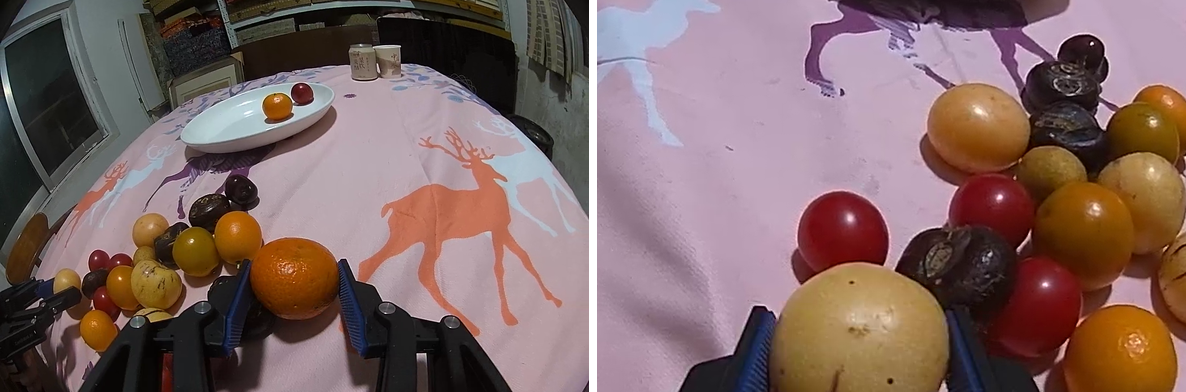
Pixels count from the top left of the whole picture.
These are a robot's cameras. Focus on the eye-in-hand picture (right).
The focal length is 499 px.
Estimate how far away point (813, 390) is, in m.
0.097
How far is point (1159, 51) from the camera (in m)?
0.314
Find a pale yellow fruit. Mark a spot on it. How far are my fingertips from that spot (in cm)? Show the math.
Where the fingertips would meet: pixel (856, 328), depth ≈ 13.1 cm
Pale yellow fruit: pixel (861, 365), depth ≈ 9.6 cm
Ahead = object depth - fingertip depth = 9.6 - 13.1 = -3.5 cm
Right of the fingertips ≈ 0.1 cm
Down from the fingertips ≈ -0.1 cm
Total distance = √(ahead² + right² + down²) = √((-3.5)² + 0.1² + (-0.1)²) = 3.5 cm
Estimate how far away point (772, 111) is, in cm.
22.4
